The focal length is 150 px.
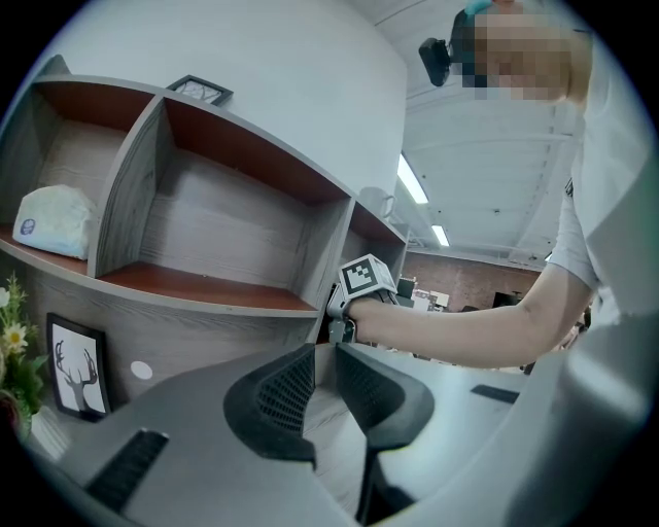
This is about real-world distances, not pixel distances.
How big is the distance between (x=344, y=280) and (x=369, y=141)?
50.2cm

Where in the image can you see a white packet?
[57,220]

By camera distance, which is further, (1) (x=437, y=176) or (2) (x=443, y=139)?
(1) (x=437, y=176)

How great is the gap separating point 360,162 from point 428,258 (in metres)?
4.999

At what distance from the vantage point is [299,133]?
29.5 cm

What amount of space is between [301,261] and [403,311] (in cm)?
21.8

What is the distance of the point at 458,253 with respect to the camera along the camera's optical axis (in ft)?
12.330

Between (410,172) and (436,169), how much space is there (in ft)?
1.859

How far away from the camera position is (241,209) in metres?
0.261

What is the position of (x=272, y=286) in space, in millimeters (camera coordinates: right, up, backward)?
(-127, -47, -323)

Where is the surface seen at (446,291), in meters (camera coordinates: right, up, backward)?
(3.412, -0.795, -3.932)

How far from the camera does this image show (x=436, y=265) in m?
4.249

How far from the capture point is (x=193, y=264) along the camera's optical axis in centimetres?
21.8

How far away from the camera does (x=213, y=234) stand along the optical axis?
235 millimetres

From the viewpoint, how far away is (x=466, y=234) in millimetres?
3025

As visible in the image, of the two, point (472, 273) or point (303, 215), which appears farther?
point (472, 273)

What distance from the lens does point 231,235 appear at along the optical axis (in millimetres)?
256

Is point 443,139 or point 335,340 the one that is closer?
point 335,340
